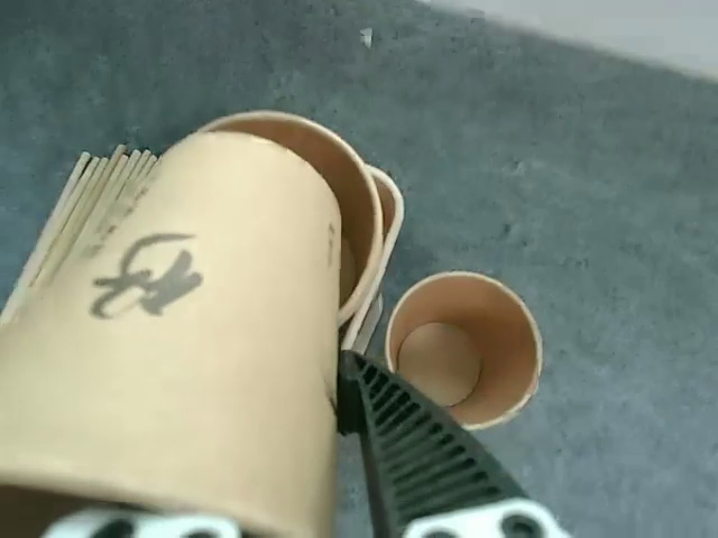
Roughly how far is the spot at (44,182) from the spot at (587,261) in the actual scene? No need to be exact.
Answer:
38 cm
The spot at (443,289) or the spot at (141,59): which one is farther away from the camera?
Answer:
The spot at (141,59)
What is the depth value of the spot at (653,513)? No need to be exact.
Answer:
30 cm
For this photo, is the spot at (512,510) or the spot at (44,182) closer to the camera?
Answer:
The spot at (512,510)
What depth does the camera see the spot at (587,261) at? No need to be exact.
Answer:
35 cm
